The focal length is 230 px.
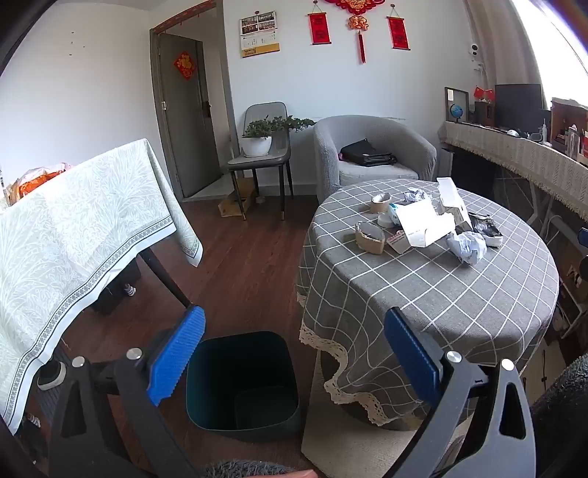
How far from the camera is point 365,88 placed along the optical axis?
136.6cm

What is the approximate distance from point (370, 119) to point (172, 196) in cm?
148.7

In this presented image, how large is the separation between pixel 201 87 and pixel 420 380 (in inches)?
124.14

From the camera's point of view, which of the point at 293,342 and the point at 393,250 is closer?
the point at 393,250

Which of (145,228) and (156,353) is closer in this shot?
(156,353)

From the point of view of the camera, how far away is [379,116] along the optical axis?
1465mm

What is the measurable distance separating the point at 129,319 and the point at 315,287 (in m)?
1.057

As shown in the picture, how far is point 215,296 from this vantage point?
985 mm

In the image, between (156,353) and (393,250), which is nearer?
(156,353)

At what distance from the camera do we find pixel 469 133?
1.007 m

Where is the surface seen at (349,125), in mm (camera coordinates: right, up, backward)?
(421, 862, -1456)

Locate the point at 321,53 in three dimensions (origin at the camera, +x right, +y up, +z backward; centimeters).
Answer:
(22.7, 145.8, -126.7)

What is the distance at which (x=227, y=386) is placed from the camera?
53.6cm

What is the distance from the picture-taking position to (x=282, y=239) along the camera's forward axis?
4.444 feet

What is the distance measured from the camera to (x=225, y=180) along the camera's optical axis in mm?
2706

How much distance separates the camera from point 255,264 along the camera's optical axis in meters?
1.163

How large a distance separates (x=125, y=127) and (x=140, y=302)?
155.6 centimetres

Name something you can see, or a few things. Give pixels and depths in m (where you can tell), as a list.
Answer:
- grey checked cloth (459, 293): 0.197 m
- crumpled paper ball (467, 247): 0.222 m
- grey armchair (371, 154): 1.283 m
- dark teal bin (243, 382): 0.565 m
- potted plant (259, 141): 1.420 m
- black-and-white tissue pack (486, 230)
